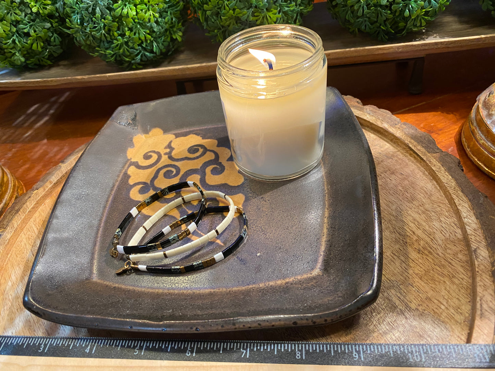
(1) point x=235, y=294 or the glass jar rim at pixel x=271, y=29 nearer to camera
Tell me briefly.
Solution: Point x=235, y=294, by the look of it.
(2) Which is more close to camera, point x=422, y=171 or the glass candle jar? Tell me briefly.
Solution: The glass candle jar, by the look of it.
(3) Depth to the beaded bracelet at pixel x=192, y=264, please. Give it in inches. No need to be exact. Tell me briefly.
Solution: Roughly 12 in from the viewpoint.
(4) Please tell me the depth of point x=249, y=103 as seen from the camera. Give it in inches. No need to be exact. Answer in a sentence.
Solution: I'd say 13 in.
(5) Is point x=293, y=259 at less than 6 in from the camera? (Y/N)
Solution: N.
(6) Say how far the glass candle jar at pixel x=273, y=99 is from point x=235, y=294. Give it in inches. No need to be exact. Tell me briefly.
Solution: About 5 in, straight-line.
